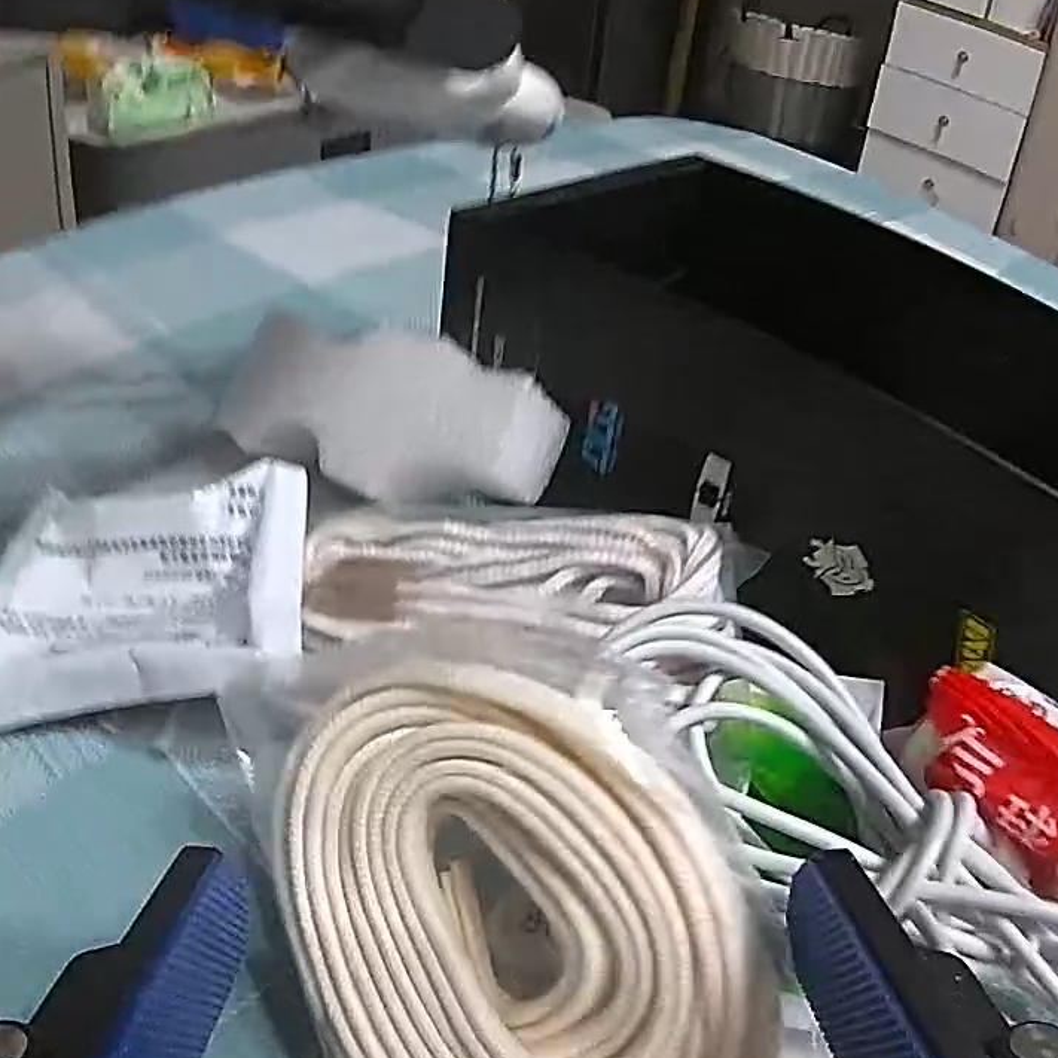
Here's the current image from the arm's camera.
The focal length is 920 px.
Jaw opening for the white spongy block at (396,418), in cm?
3.7 cm.
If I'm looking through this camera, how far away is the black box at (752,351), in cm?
16.3 cm.
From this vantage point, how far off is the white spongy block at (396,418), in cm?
19.4 cm.
